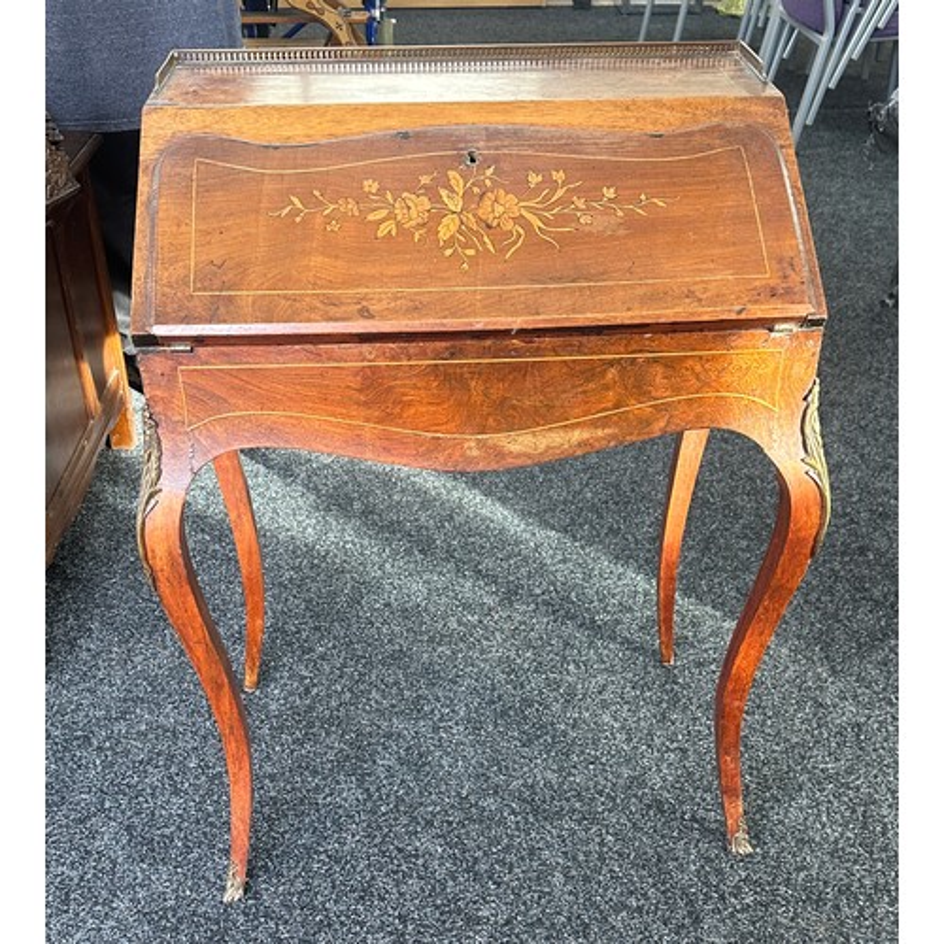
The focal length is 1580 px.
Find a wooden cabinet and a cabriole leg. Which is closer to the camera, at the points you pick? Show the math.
Wooden cabinet: pixel (76, 340), depth ≈ 232.2 cm
Cabriole leg: pixel (195, 633), depth ≈ 165.6 cm
Compare the depths: 165.6 < 232.2
Closer: cabriole leg
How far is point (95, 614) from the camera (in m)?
2.260
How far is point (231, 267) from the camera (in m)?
1.520
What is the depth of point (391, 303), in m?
1.514
